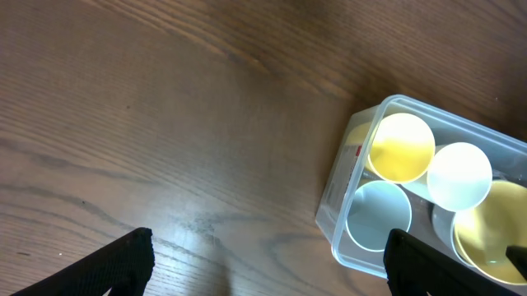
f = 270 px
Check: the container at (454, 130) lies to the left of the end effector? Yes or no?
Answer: no
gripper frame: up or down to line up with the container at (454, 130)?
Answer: down
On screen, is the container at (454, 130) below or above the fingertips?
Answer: above
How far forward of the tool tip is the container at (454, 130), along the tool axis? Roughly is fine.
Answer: 21 cm
